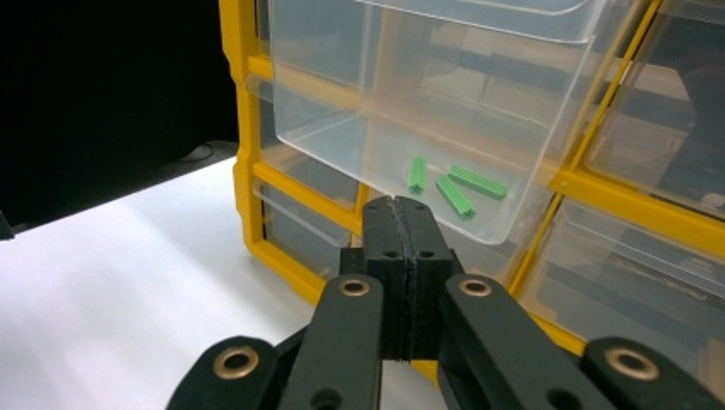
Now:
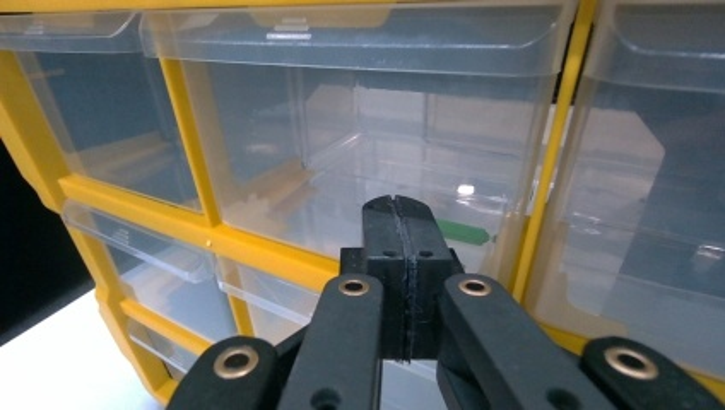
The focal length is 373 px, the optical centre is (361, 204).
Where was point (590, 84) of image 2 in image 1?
[659, 25]
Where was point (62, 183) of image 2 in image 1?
[250, 60]
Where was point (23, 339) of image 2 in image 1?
[145, 193]
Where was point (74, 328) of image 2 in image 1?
[182, 195]
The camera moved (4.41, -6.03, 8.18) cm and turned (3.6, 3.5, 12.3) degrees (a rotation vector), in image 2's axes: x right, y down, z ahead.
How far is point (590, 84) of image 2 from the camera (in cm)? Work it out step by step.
Same point in image 1: (659, 25)
Lens distortion: small
Without the rotation = (659, 25) rotated by (-3.6, -3.5, -12.3) degrees = (577, 7)
Shift in y = 7 − 84 = -77 px
Pixels from centre = 7 − 204 = -197 px
Depth = (focal length × move down − pixels from centre × move ahead) / shift = (373 × (-6.03) − (-197) × 8.18) / (-77) = (-2249.19 − (-1611.46)) / (-77) = -637.73 / (-77) = 8.3 cm
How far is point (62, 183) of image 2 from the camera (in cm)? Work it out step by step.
Same point in image 1: (250, 60)
Lens distortion: small
Without the rotation = (250, 60) rotated by (-3.6, -3.5, -12.3) degrees = (201, 112)
Shift in x = 201 − 62 = 139 px
Pixels from centre = 201 − 361 = -160 px
Depth = (focal length × move right − pixels from centre × move ahead) / shift = (373 × 4.41 − (-160) × 8.18) / 139 = (1644.93 − (-1308.8)) / 139 = 2953.73 / 139 = 21.2 cm
